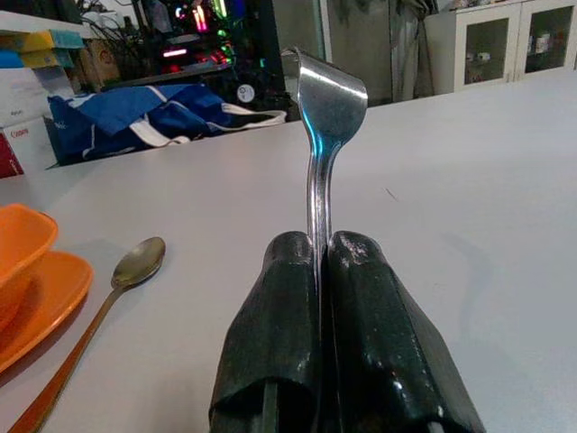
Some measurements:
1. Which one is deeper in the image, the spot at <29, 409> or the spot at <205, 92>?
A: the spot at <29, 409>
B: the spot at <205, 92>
B
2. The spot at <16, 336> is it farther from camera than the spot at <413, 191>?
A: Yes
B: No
B
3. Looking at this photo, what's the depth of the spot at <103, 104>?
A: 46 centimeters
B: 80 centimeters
B
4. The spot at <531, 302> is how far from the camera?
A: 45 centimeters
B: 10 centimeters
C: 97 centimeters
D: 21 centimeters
D
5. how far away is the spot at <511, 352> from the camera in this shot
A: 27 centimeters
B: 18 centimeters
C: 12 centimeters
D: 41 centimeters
B
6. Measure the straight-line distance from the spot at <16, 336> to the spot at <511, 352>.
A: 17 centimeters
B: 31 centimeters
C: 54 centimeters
B
